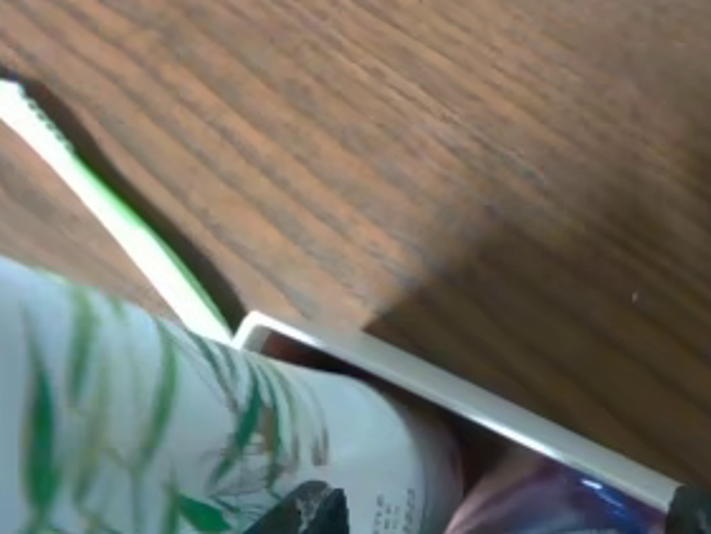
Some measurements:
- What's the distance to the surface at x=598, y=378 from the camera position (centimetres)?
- 23.5cm.
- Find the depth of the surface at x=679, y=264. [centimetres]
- 23.3cm.
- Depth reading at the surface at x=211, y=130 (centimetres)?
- 27.3cm.
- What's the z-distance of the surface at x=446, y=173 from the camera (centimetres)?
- 25.3cm.
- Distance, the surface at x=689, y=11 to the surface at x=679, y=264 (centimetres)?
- 8.0cm.
